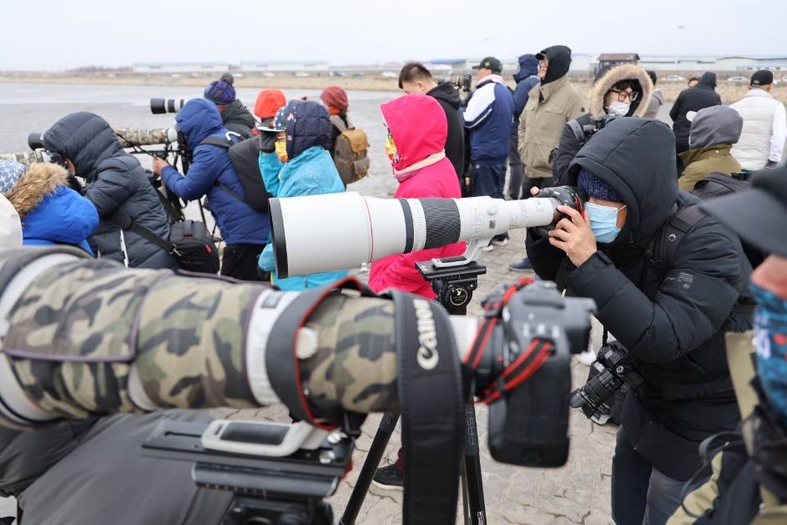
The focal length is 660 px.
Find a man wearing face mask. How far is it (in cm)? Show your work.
Position in the image: (602, 104)
Edges: (552, 172), (642, 68)
Apparent size = sqrt((642 - 552)**2 + (172 - 68)**2) = 138 px
True size ~ 67.3 cm
Depth = focal length * true size / apparent size = 660 * 67.3 / 138 = 321.9 cm
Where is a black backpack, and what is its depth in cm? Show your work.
Position in the image: (694, 218)
Edges: (653, 258), (747, 181)
Apparent size = sqrt((747 - 653)**2 + (258 - 181)**2) = 122 px
True size ~ 27.9 cm
Depth = focal length * true size / apparent size = 660 * 27.9 / 122 = 150.9 cm
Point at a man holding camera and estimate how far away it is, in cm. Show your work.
Position in the image: (547, 121)
Edges: (517, 270), (562, 46)
Apparent size = sqrt((562 - 517)**2 + (270 - 46)**2) = 228 px
True size ~ 134.6 cm
Depth = focal length * true size / apparent size = 660 * 134.6 / 228 = 389.6 cm
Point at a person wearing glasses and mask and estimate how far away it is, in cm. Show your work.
Position in the image: (653, 309)
Edges: (623, 118), (673, 512)
Apparent size = sqrt((673 - 623)**2 + (512 - 118)**2) = 397 px
True size ~ 91.3 cm
Depth = focal length * true size / apparent size = 660 * 91.3 / 397 = 151.8 cm
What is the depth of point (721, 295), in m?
1.432
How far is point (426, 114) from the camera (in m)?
2.135
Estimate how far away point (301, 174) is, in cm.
234.5
